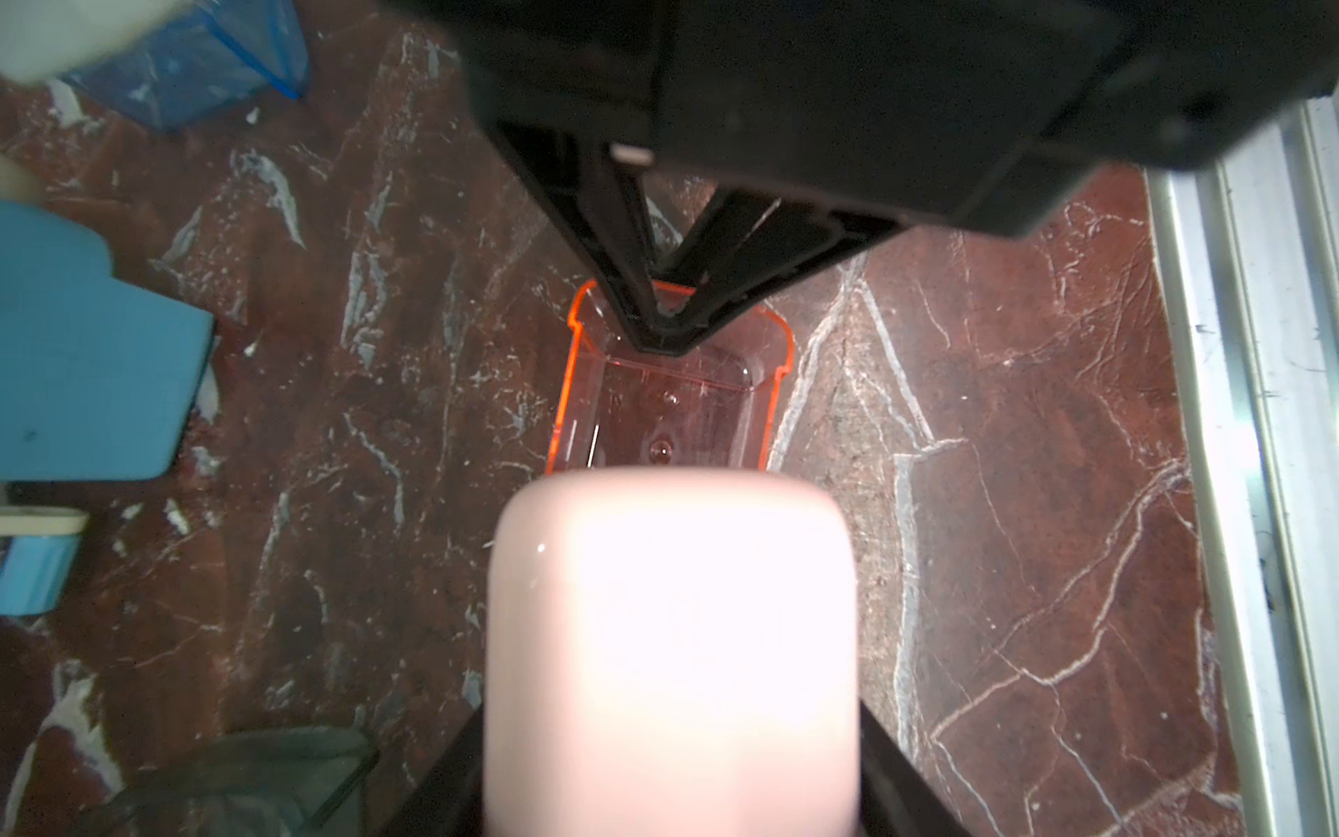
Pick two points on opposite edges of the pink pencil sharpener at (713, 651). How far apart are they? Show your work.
True size ≈ 5.2 cm
Opposite edges: (486, 651), (858, 651)
Size in pixels = 858 − 486 = 372 px
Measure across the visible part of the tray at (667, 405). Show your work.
True size ≈ 6.7 cm
Opposite edges: (564, 379), (777, 404)
Size in pixels = √((777 − 564)² + (404 − 379)²) = 214 px
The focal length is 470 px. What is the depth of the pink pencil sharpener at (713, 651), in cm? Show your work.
Distance = focal length × true size ÷ size in pixels = 470 × 5.2 ÷ 372 = 6.6 cm
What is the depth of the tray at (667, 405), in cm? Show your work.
Distance = focal length × true size ÷ size in pixels = 470 × 6.7 ÷ 214 = 14.7 cm
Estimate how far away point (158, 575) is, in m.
0.140
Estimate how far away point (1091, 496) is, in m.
0.143
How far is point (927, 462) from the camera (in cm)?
14.4
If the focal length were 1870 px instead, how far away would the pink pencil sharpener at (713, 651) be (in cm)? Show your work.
Distance = focal length × true size ÷ size in pixels = 1870 × 5.2 ÷ 372 = 26.1 cm
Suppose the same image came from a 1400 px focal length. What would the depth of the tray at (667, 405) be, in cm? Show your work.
Distance = focal length × true size ÷ size in pixels = 1400 × 6.7 ÷ 214 = 43.8 cm
